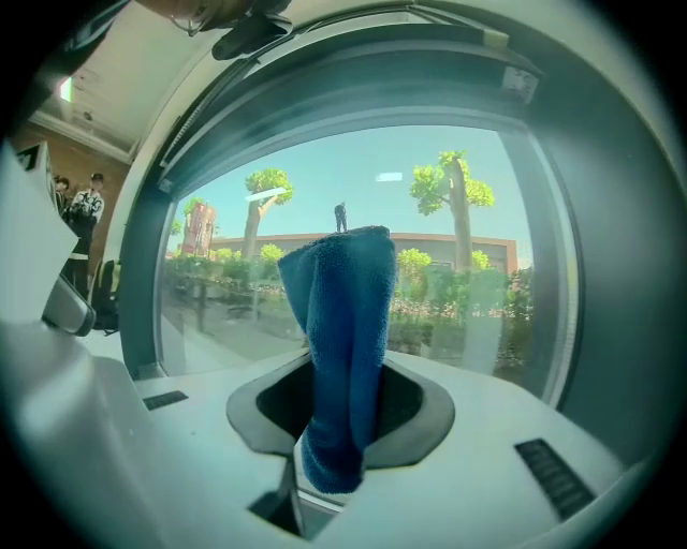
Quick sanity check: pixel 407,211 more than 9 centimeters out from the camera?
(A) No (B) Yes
B
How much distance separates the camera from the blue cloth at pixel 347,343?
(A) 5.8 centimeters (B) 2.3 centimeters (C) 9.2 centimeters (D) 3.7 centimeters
A
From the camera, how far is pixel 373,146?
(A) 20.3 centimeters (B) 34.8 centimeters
A
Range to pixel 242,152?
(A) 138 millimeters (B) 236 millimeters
B
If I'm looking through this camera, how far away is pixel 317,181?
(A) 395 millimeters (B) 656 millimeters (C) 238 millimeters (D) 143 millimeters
C
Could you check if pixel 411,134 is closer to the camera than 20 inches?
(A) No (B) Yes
B
